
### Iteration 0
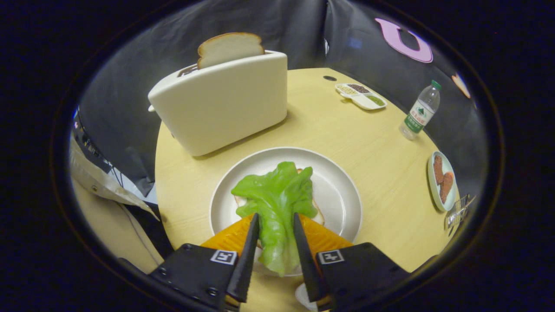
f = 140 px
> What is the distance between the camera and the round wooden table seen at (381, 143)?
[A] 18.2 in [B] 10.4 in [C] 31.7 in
B
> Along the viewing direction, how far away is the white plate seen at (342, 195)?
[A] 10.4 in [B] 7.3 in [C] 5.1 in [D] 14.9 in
B
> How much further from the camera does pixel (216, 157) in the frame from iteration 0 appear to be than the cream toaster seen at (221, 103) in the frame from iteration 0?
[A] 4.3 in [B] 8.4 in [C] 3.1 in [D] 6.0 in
C
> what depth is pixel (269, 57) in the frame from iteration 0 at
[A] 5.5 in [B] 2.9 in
A

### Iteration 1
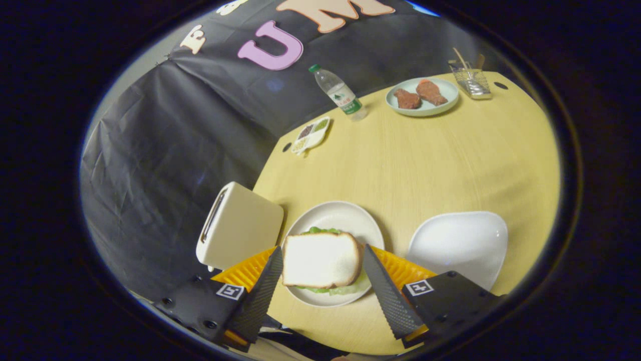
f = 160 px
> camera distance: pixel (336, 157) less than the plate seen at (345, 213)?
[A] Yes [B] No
B
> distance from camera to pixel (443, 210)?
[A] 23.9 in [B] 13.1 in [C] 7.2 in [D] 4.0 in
C
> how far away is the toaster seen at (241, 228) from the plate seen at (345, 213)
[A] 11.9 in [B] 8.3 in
B
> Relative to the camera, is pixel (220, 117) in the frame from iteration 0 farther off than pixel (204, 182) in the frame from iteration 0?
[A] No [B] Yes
A
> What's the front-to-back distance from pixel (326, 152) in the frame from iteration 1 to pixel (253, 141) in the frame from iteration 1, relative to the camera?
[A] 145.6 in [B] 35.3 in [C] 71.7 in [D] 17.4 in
D
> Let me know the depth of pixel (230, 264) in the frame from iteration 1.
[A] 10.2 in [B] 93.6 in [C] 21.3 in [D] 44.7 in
A
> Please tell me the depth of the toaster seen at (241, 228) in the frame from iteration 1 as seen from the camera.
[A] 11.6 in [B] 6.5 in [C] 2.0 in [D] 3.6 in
A
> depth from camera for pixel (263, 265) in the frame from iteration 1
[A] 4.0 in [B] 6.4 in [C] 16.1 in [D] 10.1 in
A
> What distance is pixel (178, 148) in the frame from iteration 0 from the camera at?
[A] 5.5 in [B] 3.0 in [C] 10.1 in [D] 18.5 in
C
